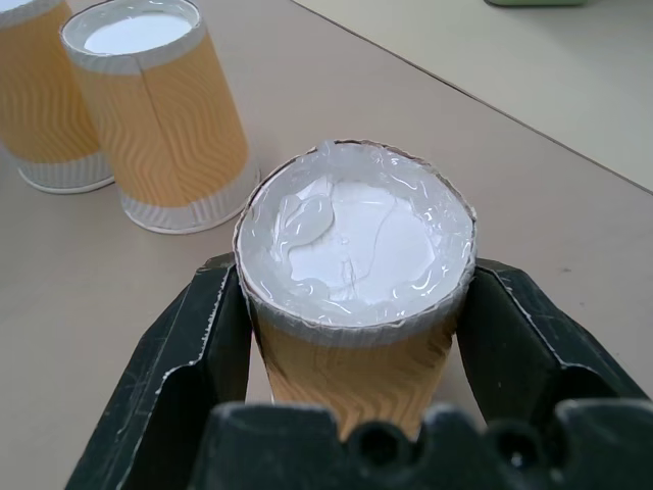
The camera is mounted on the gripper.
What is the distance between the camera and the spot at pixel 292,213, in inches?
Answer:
3.7 inches
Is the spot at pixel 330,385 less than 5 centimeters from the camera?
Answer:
no
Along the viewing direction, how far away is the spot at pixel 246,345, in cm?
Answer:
9.2 centimeters
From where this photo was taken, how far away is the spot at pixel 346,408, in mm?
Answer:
89 millimeters
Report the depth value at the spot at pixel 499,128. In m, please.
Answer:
0.265 meters
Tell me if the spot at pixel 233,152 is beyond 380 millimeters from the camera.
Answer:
no
